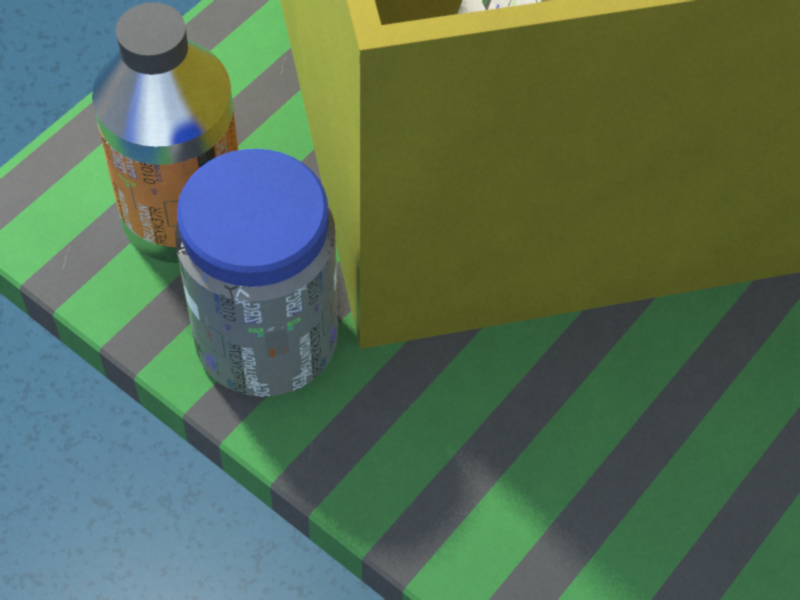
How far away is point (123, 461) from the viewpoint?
151.6cm

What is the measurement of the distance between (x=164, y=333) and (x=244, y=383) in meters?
0.058

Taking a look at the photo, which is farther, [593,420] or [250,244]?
[593,420]

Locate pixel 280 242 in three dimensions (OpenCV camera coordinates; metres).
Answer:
(-0.050, -0.024, 0.633)

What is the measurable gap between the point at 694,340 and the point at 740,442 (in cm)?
5.7

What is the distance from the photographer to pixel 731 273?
29.56 inches

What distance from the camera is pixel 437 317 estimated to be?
72.6cm

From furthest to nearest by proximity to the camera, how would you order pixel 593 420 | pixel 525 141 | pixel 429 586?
pixel 593 420, pixel 429 586, pixel 525 141

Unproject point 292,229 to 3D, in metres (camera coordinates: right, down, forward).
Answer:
(-0.045, -0.030, 0.636)

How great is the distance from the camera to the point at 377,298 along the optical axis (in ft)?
2.294

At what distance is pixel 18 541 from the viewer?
1469 millimetres

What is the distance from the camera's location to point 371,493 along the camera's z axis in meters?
0.697

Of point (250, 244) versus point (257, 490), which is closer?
point (250, 244)

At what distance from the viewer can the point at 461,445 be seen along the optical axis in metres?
0.711

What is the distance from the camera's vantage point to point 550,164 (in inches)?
25.05

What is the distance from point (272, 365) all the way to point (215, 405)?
1.80 inches

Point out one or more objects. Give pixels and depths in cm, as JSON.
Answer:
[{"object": "jar", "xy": [259, 271], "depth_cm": 62.7}]

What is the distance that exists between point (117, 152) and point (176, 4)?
118.3 cm
